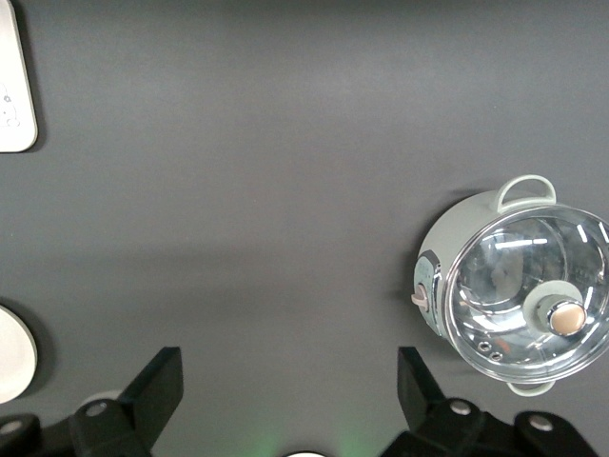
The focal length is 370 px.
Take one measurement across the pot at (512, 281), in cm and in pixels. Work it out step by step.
True size ≈ 23.4 cm
Opposite edges: (466, 360), (576, 210)
Size in pixels = √((576 - 466)² + (360 - 210)²) = 186 px
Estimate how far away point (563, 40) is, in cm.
51.0
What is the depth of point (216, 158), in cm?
54.9
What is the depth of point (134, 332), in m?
0.616
